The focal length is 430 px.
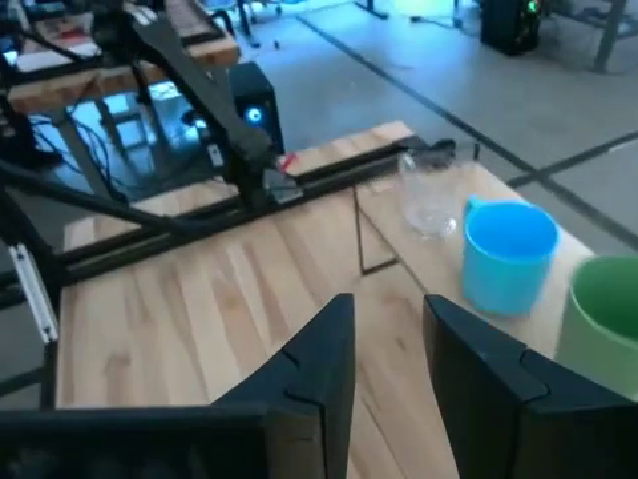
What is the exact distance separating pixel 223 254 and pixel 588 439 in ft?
2.500

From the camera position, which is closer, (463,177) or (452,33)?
(463,177)

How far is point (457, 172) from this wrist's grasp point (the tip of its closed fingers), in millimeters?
438

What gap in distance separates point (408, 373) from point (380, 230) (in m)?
0.189

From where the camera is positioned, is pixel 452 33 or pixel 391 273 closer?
pixel 391 273

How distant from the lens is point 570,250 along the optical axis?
47.3cm

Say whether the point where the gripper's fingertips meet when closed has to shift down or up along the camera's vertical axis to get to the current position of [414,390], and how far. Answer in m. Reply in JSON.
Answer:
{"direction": "down", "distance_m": 0.172}

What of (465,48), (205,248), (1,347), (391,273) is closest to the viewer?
(391,273)

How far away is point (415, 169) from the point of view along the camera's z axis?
513 millimetres

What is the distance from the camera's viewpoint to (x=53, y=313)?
717 millimetres

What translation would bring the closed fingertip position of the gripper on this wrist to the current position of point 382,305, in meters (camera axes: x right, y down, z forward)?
(0.075, 0.080, 0.537)

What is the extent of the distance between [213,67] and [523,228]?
1553 mm

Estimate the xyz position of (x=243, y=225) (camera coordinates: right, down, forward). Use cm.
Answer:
(-14.0, -2.6, 83.6)

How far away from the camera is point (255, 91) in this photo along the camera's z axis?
217.3 cm

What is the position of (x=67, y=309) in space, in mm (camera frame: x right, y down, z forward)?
(-406, 113, 737)

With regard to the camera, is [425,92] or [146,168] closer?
[146,168]

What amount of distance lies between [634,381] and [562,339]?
5.5cm

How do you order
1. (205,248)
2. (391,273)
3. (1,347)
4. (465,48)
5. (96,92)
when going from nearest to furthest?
(391,273) → (205,248) → (96,92) → (1,347) → (465,48)

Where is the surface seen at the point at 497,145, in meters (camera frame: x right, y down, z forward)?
(1.024, -0.537, 2.396)

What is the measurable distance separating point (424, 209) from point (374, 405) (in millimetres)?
249

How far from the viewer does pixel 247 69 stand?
7.889ft

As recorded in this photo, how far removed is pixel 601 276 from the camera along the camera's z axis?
315 millimetres

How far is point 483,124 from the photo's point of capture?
8.472ft

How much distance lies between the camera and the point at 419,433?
498 millimetres

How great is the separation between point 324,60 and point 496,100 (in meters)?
1.574

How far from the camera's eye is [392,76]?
10.828 feet

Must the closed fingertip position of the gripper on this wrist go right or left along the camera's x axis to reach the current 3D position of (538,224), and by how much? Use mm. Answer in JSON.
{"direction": "right", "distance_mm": 193}
